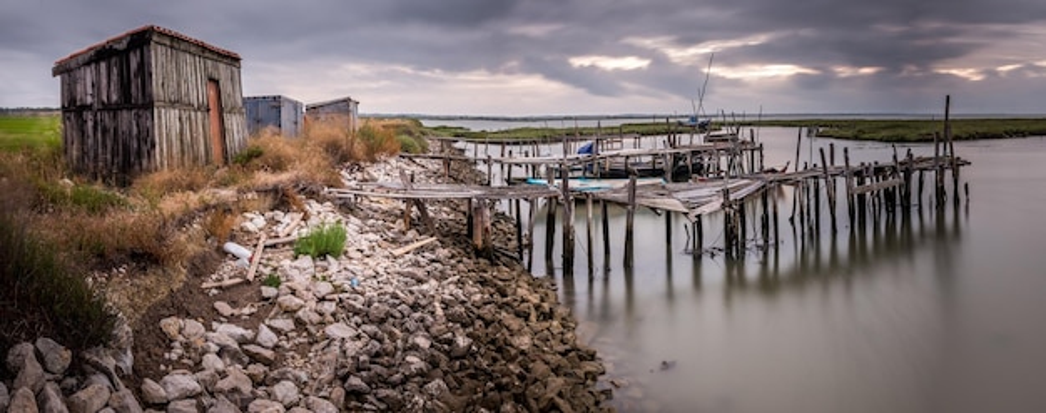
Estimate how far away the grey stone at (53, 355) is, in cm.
574.6
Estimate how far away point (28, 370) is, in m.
5.387
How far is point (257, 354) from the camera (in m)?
7.771
